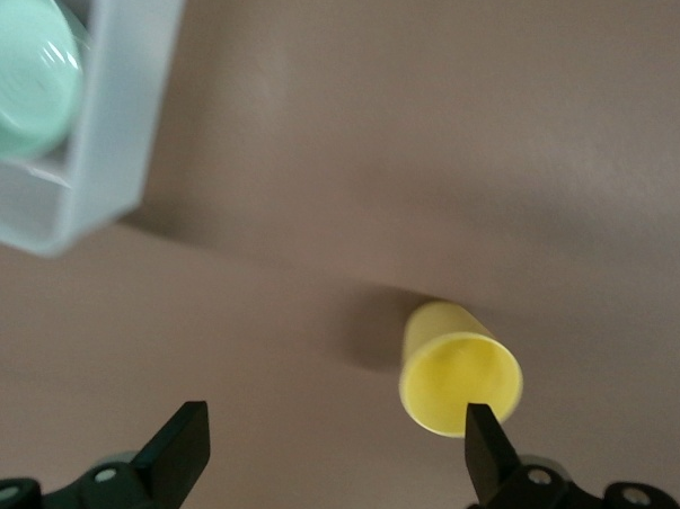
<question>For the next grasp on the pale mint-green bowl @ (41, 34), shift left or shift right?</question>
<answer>left</answer>
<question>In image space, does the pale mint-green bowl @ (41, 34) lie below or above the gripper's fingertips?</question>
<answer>above</answer>
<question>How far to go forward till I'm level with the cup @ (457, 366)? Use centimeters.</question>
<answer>17.3 cm</answer>
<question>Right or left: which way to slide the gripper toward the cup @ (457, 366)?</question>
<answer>right</answer>
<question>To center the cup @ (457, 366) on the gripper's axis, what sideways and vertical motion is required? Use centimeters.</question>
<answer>8.2 cm right, 3.3 cm down</answer>
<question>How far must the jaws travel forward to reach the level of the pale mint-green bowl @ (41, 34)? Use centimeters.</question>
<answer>15.2 cm</answer>
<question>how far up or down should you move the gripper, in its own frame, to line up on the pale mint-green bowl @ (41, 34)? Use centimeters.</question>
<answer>20.7 cm up</answer>
